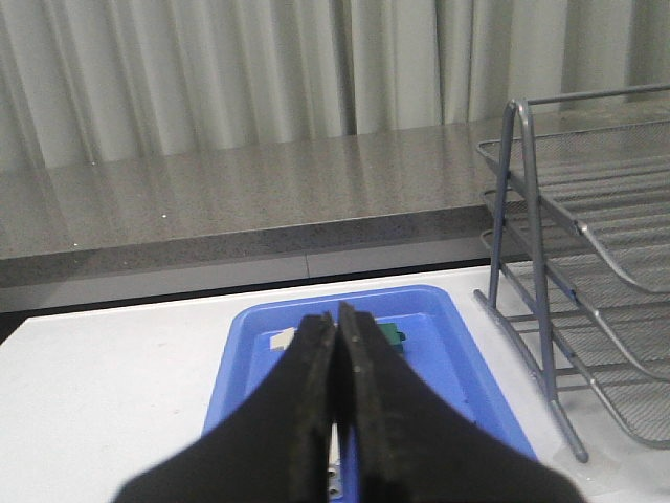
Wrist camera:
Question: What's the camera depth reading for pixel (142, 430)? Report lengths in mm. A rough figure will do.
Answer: Approx. 508 millimeters.

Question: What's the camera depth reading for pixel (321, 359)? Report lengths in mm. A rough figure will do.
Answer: Approx. 94 millimeters.

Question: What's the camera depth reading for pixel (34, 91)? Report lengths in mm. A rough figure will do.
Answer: Approx. 1204 millimeters.

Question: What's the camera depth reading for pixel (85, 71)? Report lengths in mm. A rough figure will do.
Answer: Approx. 1186 millimeters.

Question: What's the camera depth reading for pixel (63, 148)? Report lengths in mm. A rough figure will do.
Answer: Approx. 1273 millimeters.

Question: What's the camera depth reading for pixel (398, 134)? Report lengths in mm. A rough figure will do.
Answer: Approx. 1201 millimeters.

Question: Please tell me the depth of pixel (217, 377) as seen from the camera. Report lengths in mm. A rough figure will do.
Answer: Approx. 524 millimeters.

